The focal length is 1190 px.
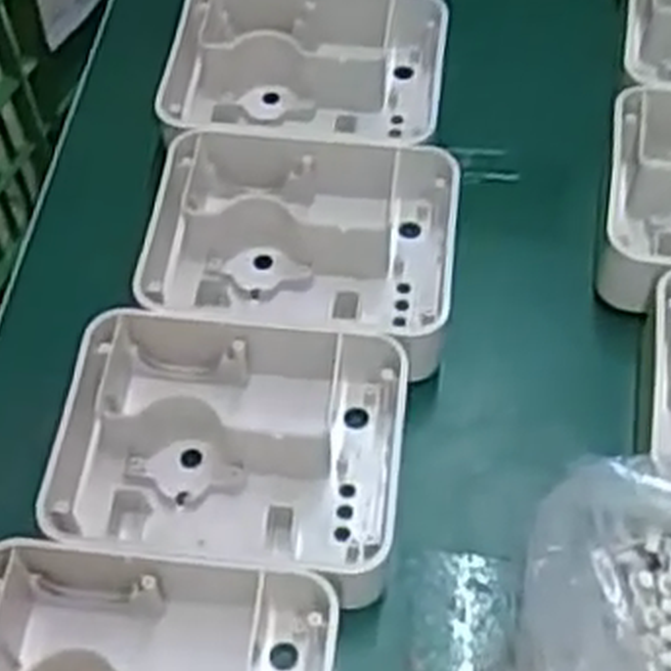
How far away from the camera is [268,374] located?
19.56 inches

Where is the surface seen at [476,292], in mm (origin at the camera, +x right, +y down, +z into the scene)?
(63, -19, 533)

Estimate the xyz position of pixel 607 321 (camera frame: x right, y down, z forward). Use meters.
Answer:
(0.116, -0.006, 0.512)

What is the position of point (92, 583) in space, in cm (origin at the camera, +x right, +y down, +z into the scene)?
(-8.9, 9.1, 44.5)

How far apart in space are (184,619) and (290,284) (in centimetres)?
14.9

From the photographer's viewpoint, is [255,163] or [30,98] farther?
[30,98]

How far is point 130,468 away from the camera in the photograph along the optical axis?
47.3cm

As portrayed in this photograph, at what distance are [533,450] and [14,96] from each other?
40.6 centimetres

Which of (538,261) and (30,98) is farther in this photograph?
(30,98)

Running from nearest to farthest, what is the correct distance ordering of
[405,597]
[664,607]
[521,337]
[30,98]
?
[664,607], [405,597], [521,337], [30,98]

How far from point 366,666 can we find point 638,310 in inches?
7.33

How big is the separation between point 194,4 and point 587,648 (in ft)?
1.182

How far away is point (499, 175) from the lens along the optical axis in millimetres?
559

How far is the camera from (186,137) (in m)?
0.518

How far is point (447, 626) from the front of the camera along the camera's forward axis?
449 millimetres

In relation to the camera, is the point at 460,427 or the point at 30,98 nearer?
the point at 460,427

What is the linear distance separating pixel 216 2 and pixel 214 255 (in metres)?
0.154

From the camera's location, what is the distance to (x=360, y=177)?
53.3 centimetres

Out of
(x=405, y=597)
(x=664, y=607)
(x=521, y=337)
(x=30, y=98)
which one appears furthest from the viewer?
(x=30, y=98)

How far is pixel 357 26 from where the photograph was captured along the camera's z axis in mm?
576

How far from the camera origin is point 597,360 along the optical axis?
50.7cm

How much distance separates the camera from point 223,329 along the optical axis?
0.476 m

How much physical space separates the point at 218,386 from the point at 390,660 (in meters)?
0.130
